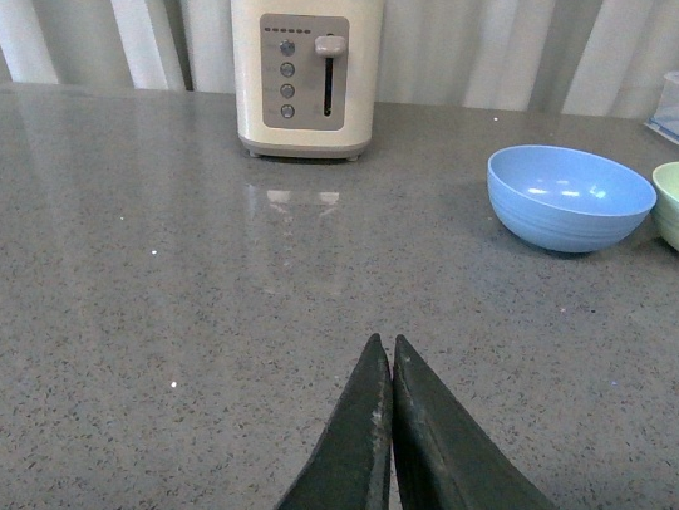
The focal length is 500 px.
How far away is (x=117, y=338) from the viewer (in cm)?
31.1

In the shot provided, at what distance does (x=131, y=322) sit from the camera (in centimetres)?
32.6

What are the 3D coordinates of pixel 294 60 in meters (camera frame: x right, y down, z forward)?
(-0.044, -0.187, 0.478)

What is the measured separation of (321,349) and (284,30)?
31.1 centimetres

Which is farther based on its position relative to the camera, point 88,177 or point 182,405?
point 88,177

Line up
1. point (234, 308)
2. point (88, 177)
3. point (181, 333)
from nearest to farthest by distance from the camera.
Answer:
point (181, 333) < point (234, 308) < point (88, 177)

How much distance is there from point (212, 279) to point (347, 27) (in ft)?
0.880

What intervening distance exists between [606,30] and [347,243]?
21.23 inches

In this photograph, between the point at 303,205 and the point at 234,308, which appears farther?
the point at 303,205

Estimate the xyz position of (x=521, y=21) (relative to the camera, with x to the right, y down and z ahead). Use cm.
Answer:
(25.3, -32.3, 68.9)

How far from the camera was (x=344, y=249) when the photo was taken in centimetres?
41.3

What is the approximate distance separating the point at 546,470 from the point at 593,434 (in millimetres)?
40

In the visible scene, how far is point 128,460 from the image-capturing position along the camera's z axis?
9.48 inches

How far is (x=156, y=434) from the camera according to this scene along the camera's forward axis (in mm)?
254

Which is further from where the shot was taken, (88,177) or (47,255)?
(88,177)

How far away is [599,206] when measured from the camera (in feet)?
1.460

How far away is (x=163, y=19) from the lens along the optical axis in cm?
71.7

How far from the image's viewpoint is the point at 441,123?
2.326 ft

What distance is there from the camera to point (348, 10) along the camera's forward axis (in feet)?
1.496

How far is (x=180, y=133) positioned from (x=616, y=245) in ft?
1.644

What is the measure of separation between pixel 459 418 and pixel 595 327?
1.021 feet

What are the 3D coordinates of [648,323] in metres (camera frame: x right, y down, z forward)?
(0.214, 0.047, 0.348)

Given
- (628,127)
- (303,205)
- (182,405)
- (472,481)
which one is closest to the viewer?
(472,481)
